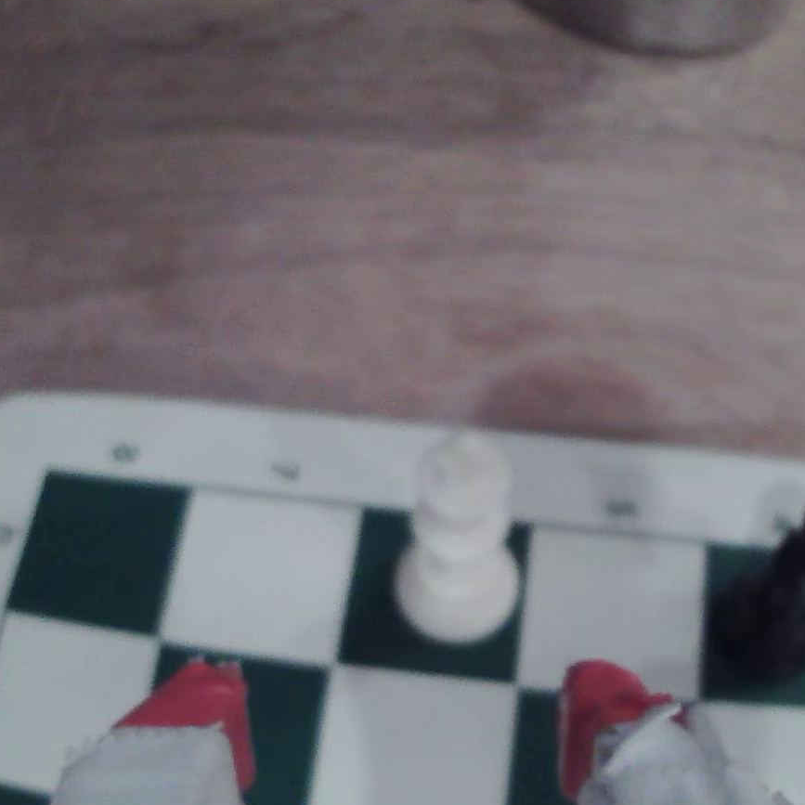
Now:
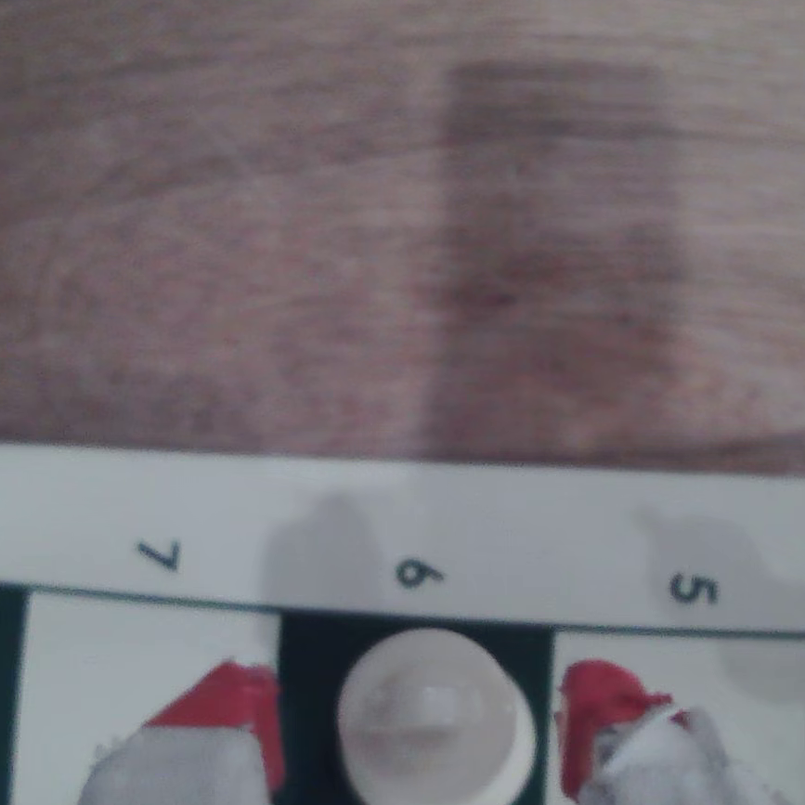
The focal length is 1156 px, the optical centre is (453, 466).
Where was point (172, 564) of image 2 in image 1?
[294, 477]
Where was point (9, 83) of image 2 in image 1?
[189, 191]
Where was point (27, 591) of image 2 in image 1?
[193, 491]
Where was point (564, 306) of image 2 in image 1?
[548, 349]
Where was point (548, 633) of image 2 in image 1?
[529, 529]
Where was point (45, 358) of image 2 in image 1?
[215, 357]
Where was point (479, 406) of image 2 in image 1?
[492, 400]
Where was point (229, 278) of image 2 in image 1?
[339, 320]
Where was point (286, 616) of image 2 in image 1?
[365, 512]
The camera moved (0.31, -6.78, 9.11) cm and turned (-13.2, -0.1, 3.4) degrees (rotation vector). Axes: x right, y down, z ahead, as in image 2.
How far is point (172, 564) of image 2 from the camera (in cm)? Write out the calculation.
Same point in image 1: (294, 477)
Lens distortion: too large to triangulate
Depth by eye ≈ 15.8 cm
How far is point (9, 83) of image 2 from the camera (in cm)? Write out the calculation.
Same point in image 1: (189, 191)
Lens distortion: too large to triangulate
Depth by eye ≈ 18.5 cm
